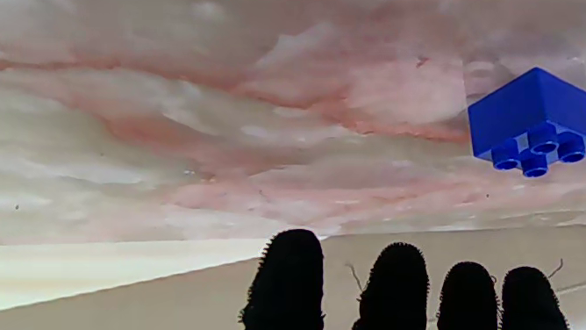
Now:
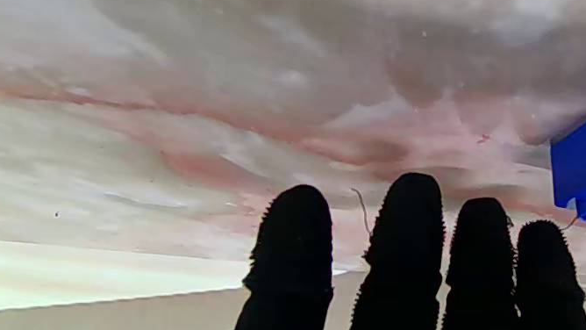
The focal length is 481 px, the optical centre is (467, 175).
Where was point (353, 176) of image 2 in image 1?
[302, 123]
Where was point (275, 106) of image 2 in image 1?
[200, 47]
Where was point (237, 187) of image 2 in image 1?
[189, 151]
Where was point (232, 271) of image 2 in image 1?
[210, 249]
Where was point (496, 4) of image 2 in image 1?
out of view
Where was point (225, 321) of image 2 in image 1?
[210, 297]
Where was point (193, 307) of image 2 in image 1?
[175, 288]
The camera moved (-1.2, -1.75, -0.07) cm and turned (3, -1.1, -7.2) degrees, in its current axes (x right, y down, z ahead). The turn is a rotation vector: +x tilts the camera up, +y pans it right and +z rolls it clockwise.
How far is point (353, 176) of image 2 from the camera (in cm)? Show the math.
In image 1: (302, 123)
Lens distortion: small
Corrected for the turn = (302, 123) rotated by (-3, 1.1, 7.2) degrees = (319, 129)
Parallax in y = 129 - 176 = -47 px
Pixels from centre = 129 - 175 = -46 px
Depth = (focal length * move down - pixels from centre * move ahead) / parallax = (481 * (-1.75) - (-46) * (-0.07)) / (-47) = (-841.75 - 3.22) / (-47) = -844.97 / (-47) = 18.0 cm
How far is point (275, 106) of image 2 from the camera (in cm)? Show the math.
In image 1: (200, 47)
Lens distortion: small
Corrected for the turn = (200, 47) rotated by (-3, 1.1, 7.2) degrees = (232, 44)
Parallax in y = 44 - 106 = -62 px
Pixels from centre = 44 - 175 = -131 px
Depth = (focal length * move down - pixels from centre * move ahead) / parallax = (481 * (-1.75) - (-131) * (-0.07)) / (-62) = (-841.75 - 9.17) / (-62) = -850.92 / (-62) = 13.7 cm
